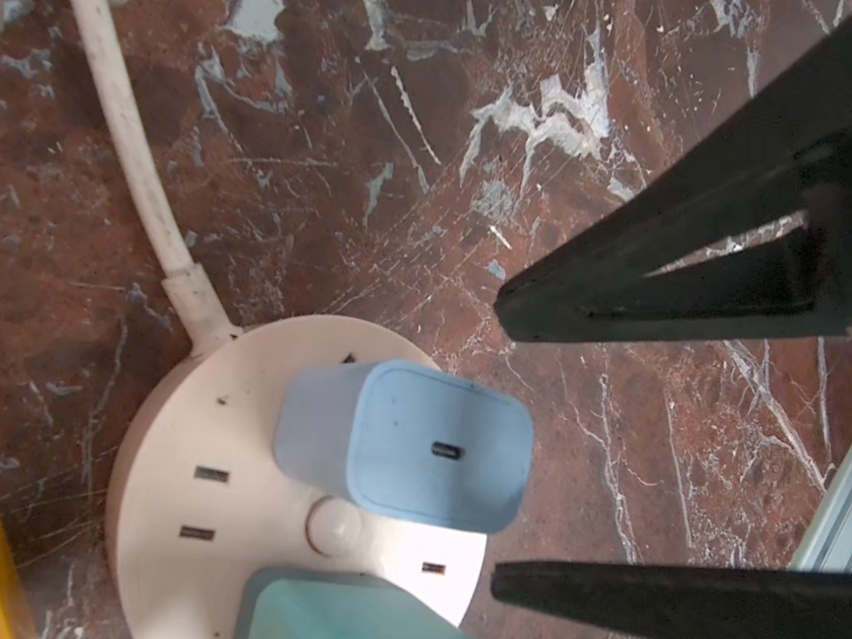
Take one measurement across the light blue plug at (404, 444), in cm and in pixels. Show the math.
True span ≈ 2.7 cm
Edge pixels: (384, 516), (426, 367)
Span in pixels = sqrt((426 - 384)^2 + (516 - 367)^2) = 155 px
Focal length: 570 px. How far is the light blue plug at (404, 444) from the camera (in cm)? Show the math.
Depth = focal length * true span / span in pixels = 570 * 2.7 / 155 = 9.9 cm
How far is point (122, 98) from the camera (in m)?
0.126
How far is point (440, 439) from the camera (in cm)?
10.9
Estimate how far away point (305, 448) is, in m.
0.122
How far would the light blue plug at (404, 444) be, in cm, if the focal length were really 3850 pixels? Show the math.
Depth = focal length * true span / span in pixels = 3850 * 2.7 / 155 = 67.1 cm
